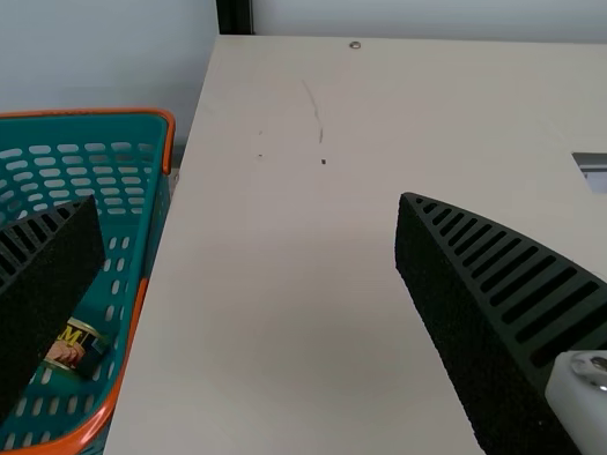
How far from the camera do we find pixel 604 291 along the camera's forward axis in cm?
8.3

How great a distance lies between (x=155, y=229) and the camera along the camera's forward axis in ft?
1.312

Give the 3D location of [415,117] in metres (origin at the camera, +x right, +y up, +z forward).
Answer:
(0.112, 0.111, 0.451)

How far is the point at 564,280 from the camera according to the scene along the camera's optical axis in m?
0.088

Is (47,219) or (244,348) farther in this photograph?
(244,348)

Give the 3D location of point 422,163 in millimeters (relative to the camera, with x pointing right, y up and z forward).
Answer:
(107, 58, 411)

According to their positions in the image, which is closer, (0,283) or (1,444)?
(0,283)

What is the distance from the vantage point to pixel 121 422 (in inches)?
10.49

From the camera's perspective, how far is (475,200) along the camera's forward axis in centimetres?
38.7

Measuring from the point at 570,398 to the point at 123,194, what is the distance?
608 millimetres

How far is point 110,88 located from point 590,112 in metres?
0.621

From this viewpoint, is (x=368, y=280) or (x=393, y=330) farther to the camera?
(x=368, y=280)

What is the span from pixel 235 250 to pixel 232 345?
7.6 cm

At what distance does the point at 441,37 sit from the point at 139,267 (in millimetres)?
482

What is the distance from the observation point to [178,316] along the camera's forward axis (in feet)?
1.015

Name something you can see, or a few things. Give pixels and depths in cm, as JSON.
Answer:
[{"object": "can", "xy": [78, 347], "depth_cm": 47.1}, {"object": "basket", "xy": [69, 117], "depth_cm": 51.3}]

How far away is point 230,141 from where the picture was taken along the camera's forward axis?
420 mm

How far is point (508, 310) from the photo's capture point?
0.084 meters
